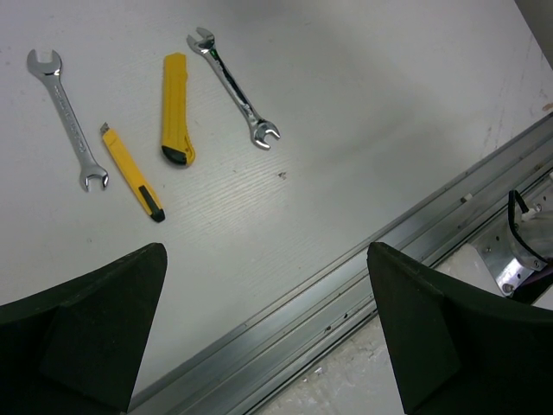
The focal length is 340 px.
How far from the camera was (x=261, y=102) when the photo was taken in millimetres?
387

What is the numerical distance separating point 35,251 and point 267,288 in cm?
21.7

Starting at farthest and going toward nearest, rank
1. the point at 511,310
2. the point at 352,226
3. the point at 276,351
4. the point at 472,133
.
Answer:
the point at 472,133, the point at 352,226, the point at 276,351, the point at 511,310

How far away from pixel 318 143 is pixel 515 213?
0.298 meters

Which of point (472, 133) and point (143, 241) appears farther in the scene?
point (472, 133)

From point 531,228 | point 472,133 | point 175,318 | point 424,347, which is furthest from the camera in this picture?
point 472,133

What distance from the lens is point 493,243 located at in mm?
439

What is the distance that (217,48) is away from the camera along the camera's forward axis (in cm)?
38.1

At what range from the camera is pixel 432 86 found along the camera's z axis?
0.474 m

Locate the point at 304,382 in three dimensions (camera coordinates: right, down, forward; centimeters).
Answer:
(2.7, 17.8, 35.0)

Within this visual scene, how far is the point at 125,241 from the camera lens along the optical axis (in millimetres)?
320

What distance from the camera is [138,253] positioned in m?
0.129

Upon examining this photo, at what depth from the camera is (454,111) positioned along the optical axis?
1.574ft

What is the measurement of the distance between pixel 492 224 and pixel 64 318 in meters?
0.502

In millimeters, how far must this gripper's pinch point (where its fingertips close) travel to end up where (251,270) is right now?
210

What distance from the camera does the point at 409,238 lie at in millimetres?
423

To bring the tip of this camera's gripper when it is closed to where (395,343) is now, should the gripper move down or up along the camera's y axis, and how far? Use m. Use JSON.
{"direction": "down", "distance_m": 0.029}

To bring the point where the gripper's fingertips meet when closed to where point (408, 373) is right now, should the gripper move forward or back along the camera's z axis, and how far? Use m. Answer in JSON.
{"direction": "back", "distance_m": 0.044}

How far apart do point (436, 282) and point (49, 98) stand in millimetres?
369

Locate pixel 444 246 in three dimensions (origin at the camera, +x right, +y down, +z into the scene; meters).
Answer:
(0.216, 0.045, 0.437)

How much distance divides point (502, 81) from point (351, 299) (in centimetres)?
42.7

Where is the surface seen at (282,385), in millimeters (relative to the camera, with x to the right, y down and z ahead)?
(3, 179, 347)

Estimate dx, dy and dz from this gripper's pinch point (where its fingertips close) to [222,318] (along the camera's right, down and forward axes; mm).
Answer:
(-50, 90, 187)

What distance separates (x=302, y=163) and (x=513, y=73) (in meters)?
0.409

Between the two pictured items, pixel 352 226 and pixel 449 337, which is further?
pixel 352 226

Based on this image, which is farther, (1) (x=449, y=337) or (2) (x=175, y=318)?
(2) (x=175, y=318)

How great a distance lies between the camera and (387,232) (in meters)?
0.414
